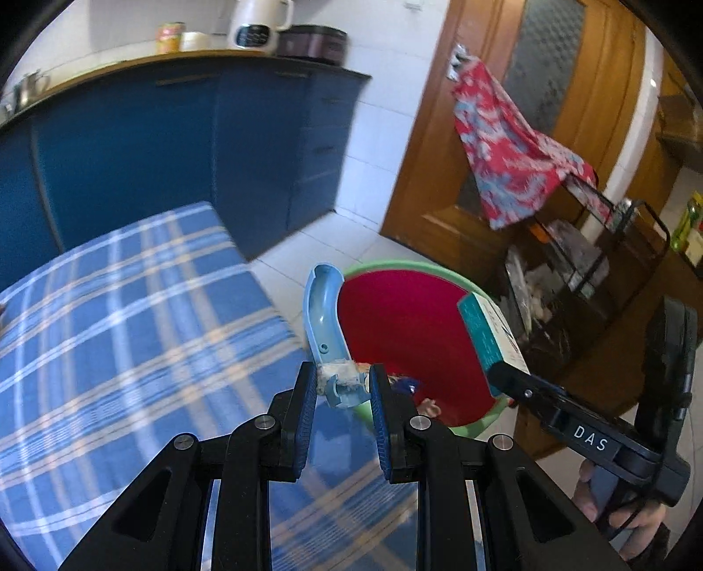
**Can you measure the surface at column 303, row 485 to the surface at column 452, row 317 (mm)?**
~312 mm

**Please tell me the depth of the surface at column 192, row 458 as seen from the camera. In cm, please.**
~5.4 cm

